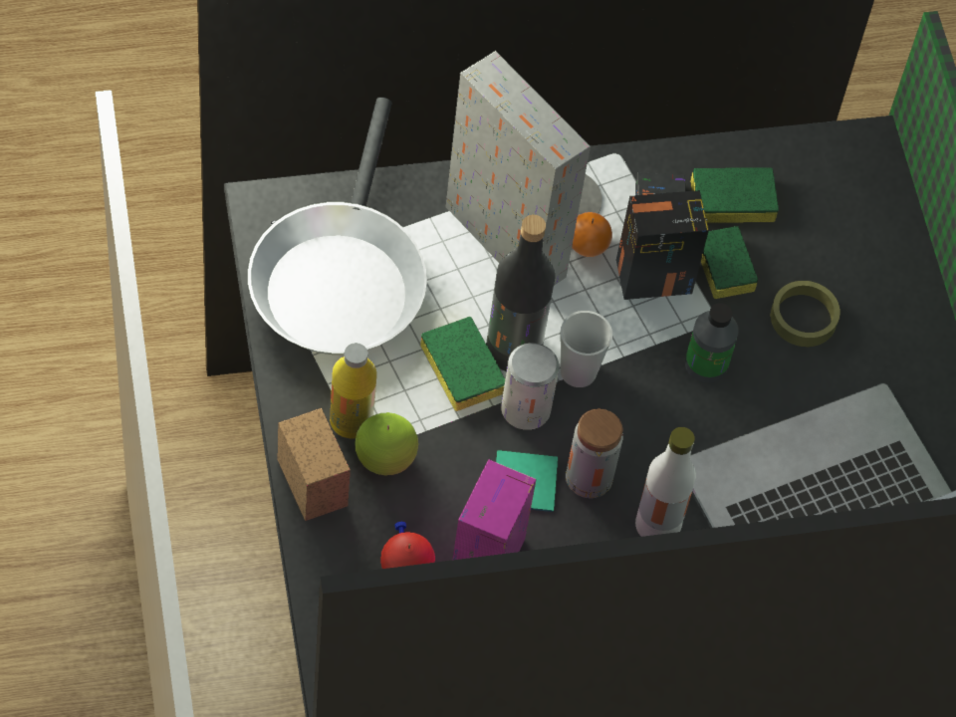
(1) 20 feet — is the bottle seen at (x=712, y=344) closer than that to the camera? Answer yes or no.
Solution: Yes.
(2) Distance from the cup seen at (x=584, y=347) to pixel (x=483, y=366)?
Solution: The distance from pixel (x=483, y=366) to the cup seen at (x=584, y=347) is 0.5 feet.
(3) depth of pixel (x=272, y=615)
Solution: Measured from the camera, pixel (x=272, y=615) is 14.5 feet away.
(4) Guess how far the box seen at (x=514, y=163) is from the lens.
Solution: The depth of the box seen at (x=514, y=163) is 11.7 feet.
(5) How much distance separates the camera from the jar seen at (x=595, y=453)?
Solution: Relative to the camera, the jar seen at (x=595, y=453) sits at a depth of 11.4 feet.
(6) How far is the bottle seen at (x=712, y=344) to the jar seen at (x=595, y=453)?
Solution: The real-world distance between the bottle seen at (x=712, y=344) and the jar seen at (x=595, y=453) is approximately 0.8 feet.
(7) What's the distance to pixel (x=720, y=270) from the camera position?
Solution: The range from the camera to pixel (x=720, y=270) is 12.3 feet.
